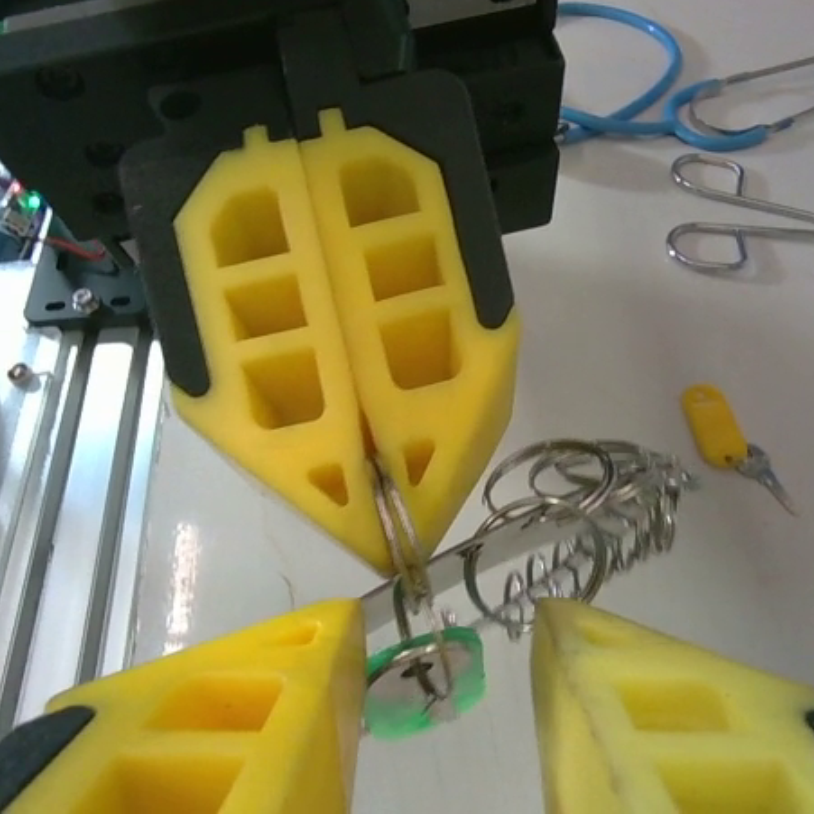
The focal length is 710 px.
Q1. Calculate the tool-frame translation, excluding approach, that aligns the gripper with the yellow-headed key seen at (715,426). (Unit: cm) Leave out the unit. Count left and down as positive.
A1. [-13.0, 10.2]

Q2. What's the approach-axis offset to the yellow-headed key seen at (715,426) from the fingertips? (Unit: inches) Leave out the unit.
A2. 9.0

